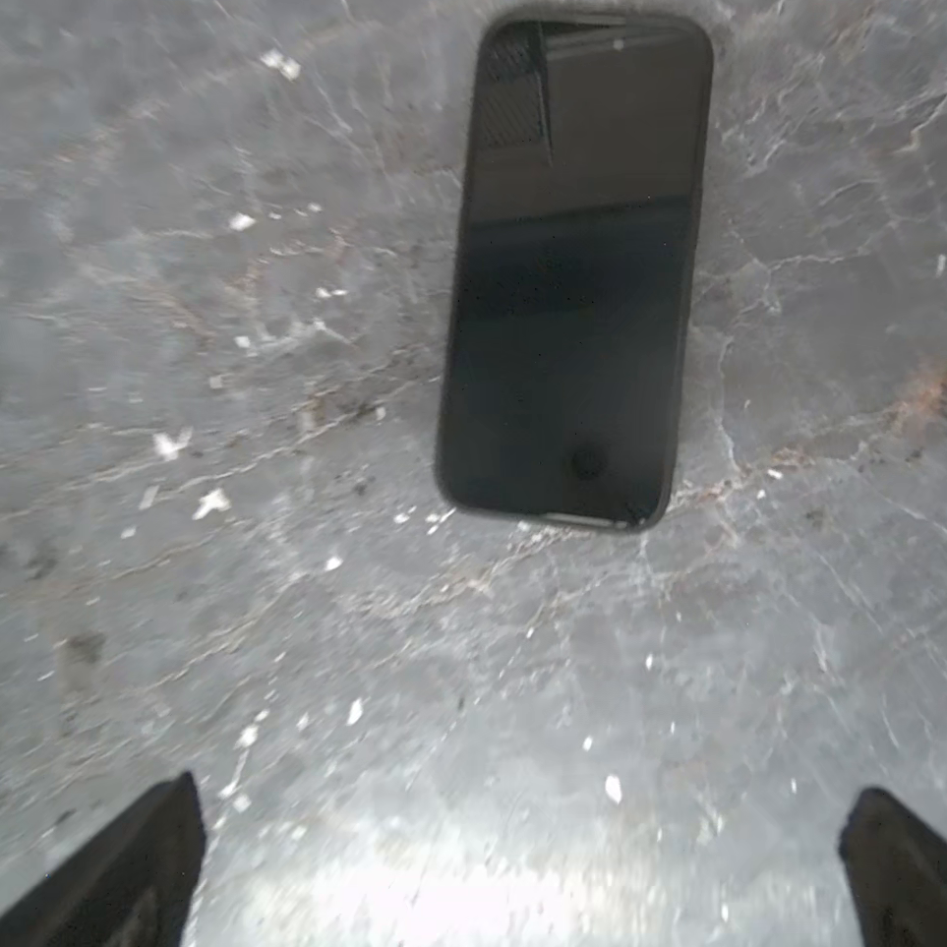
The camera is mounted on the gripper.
<question>What lateral offset separates the black phone case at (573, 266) from the gripper's fingertips?</question>
<answer>Right: 1.9cm</answer>
<question>Tool tip moves 22cm along its heading. Still short of the black phone case afterwards?</question>
<answer>No</answer>
<question>wrist view, fingers at the black phone case, up or down?</question>
<answer>Up</answer>
